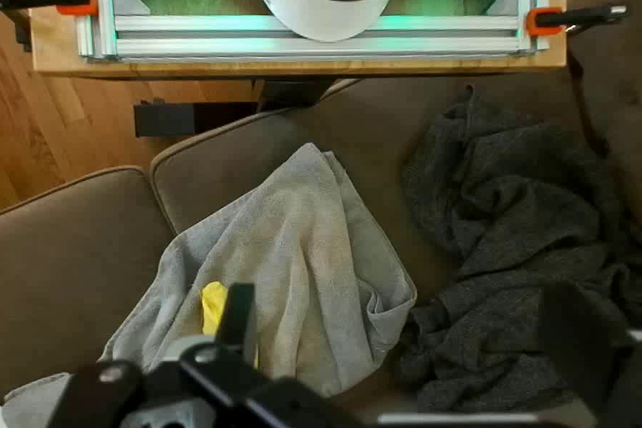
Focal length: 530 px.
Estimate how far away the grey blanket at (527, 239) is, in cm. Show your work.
Actual size ≈ 47.6 cm
Edge pixels: (401, 353), (607, 168)
Size in the image = √((607 − 401)² + (353 − 168)²) = 277 px
Depth = focal length × actual size ÷ size in the image = 530 × 47.6 ÷ 277 = 91.1 cm
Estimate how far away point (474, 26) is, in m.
0.57
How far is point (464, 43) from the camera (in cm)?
57.8
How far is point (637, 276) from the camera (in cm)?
90.3
